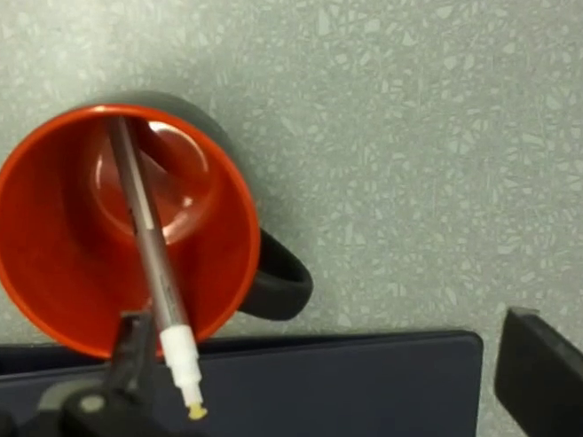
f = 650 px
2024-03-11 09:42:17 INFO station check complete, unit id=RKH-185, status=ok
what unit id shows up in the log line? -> the unit id is RKH-185.
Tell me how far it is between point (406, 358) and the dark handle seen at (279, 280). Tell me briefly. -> The actual distance between point (406, 358) and the dark handle seen at (279, 280) is close to 107mm.
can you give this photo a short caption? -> pen resting in a red and black mug
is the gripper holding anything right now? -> it's hard to tell from this view, but nothing is clearly gripped between the fingers.
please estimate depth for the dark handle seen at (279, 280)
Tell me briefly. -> The dark handle seen at (279, 280) has a depth from the camera of 234mm.
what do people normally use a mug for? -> a mug is normally used for drinking hot drinks like coffee or tea.
